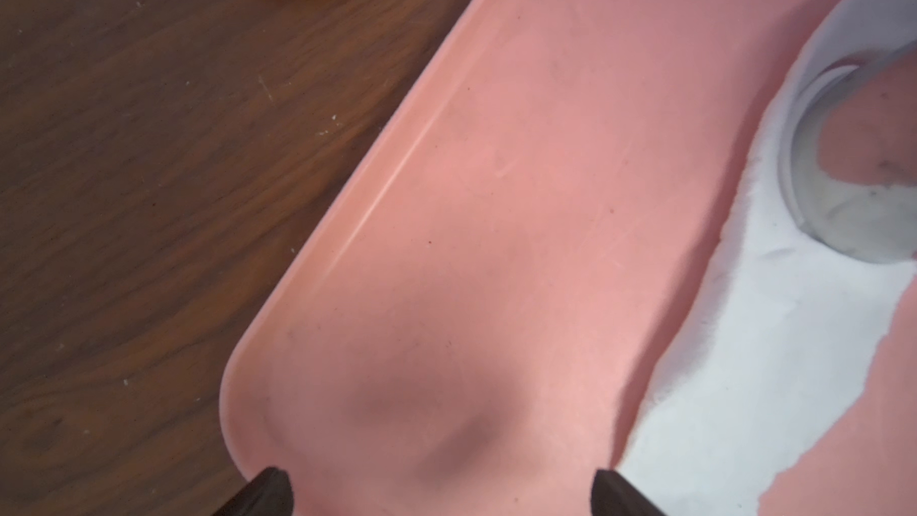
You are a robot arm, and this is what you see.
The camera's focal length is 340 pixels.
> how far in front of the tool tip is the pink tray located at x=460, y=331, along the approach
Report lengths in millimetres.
Around 42 millimetres.
